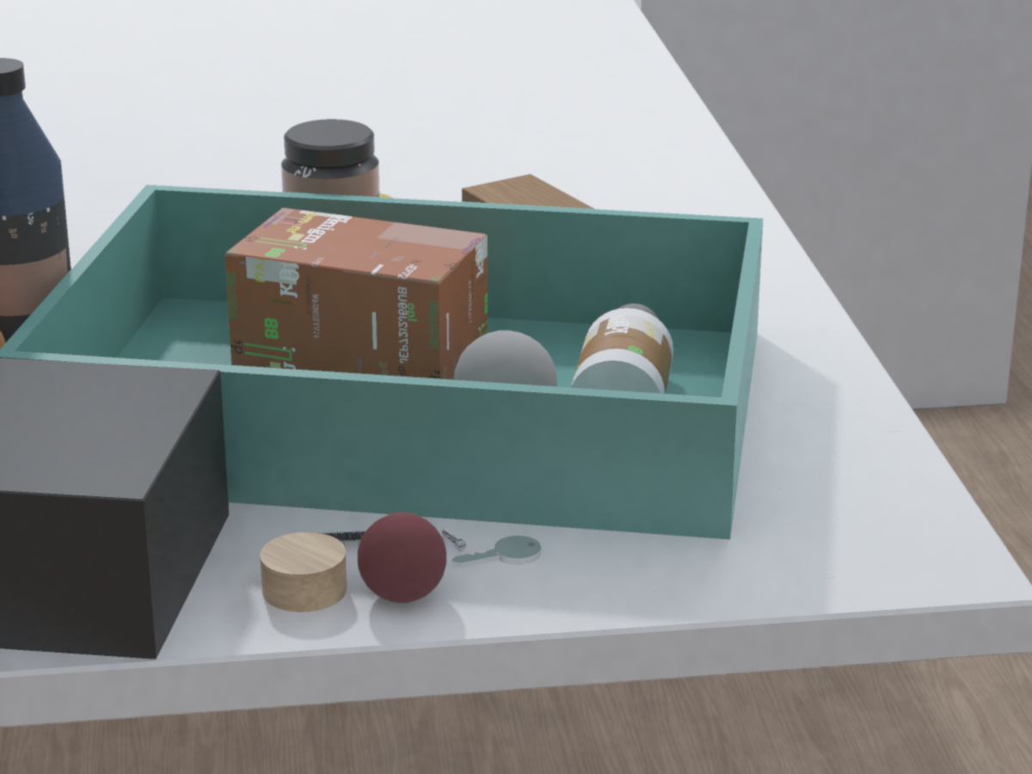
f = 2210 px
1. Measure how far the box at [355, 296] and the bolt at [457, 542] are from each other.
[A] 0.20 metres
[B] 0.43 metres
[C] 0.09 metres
A
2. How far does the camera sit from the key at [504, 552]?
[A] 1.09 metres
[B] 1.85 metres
A
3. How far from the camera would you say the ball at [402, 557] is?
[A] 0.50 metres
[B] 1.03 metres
B
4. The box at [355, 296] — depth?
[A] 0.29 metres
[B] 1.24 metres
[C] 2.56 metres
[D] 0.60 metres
B
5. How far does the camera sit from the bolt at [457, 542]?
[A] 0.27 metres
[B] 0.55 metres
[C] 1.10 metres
C
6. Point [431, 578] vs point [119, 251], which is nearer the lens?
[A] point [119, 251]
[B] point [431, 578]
B
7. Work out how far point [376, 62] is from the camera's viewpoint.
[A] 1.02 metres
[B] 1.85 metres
B
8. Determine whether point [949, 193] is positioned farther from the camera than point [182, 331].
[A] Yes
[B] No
A
